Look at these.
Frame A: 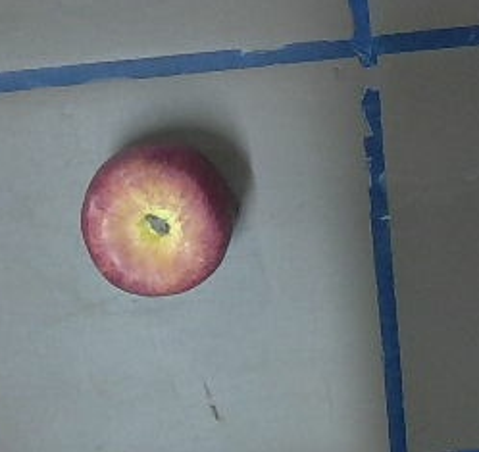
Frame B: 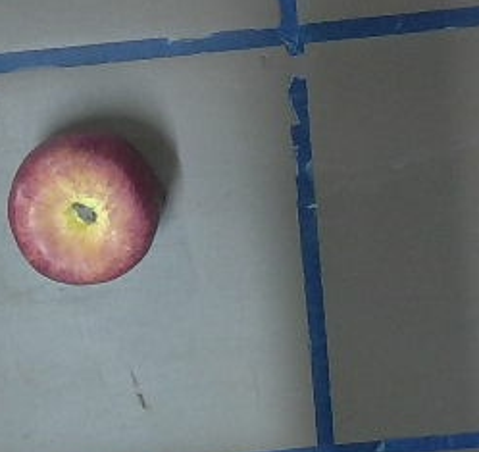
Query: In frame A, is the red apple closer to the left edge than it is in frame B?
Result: no
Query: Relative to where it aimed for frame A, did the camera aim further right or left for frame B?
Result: right
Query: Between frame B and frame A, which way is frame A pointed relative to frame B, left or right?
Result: left
